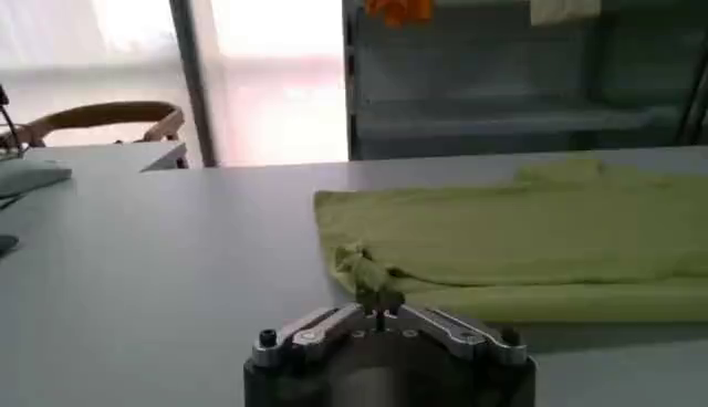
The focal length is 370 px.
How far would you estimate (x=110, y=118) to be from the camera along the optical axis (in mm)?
1557

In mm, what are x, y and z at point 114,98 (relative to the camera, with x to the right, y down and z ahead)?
(-1099, -498, 1652)

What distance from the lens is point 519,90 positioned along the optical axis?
142.5cm

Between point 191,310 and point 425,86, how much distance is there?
1.318 metres

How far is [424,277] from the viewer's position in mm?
300

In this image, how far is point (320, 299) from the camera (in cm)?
28.4

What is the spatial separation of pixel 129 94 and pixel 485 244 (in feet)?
5.965

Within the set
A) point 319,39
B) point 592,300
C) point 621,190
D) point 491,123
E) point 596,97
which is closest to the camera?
point 592,300

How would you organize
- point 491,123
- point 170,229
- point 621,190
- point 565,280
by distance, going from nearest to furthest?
point 565,280 < point 170,229 < point 621,190 < point 491,123

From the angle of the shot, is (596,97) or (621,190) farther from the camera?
(596,97)

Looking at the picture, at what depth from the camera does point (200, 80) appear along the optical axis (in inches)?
63.17

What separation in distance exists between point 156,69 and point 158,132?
1.665ft

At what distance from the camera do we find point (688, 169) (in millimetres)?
508

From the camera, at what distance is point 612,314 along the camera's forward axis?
244 mm

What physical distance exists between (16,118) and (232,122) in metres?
1.009

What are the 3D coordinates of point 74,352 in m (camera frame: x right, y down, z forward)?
(-0.188, 0.097, 0.243)

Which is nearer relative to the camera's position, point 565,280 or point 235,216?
point 565,280

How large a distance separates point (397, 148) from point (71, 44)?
1471 mm

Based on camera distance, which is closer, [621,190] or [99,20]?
[621,190]

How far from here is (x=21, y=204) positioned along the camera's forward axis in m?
0.488

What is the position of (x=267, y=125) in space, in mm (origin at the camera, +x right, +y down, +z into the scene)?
(-406, -380, 1681)

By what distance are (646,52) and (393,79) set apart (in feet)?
2.654

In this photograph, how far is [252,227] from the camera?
39.8cm
